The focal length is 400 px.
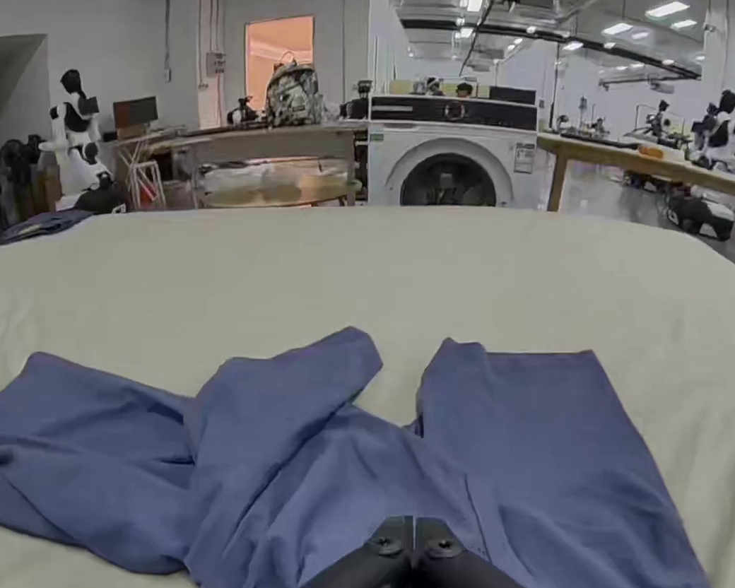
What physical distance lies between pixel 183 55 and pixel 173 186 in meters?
2.229

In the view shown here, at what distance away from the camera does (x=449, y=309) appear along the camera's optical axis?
1.526 ft

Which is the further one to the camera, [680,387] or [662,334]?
[662,334]

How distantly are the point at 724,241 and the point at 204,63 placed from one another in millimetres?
7064

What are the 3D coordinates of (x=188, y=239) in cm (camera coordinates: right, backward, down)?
(-36.1, -76.5, -11.5)

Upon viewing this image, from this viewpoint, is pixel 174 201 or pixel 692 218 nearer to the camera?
pixel 692 218

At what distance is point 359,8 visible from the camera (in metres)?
5.181

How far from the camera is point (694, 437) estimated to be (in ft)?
0.818

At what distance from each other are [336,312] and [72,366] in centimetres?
31.4

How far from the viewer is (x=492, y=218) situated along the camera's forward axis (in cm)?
85.1

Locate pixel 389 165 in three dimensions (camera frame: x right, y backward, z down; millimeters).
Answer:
(71, -1385, -458)

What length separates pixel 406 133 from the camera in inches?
52.01

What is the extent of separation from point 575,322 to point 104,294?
2.173ft

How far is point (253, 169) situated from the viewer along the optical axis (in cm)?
199.9

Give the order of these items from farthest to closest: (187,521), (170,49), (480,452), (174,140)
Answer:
(170,49), (174,140), (480,452), (187,521)

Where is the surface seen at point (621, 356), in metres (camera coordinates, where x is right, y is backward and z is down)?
(0.269, -0.365, 0.061)

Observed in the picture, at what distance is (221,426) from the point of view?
0.298 m

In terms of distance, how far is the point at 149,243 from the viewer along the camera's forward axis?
757mm

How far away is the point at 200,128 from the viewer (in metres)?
5.476

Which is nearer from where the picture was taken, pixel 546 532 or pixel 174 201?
pixel 546 532

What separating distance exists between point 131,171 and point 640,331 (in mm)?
4642

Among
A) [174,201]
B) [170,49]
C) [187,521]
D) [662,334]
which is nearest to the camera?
[187,521]

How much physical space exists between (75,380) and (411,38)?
28.890ft
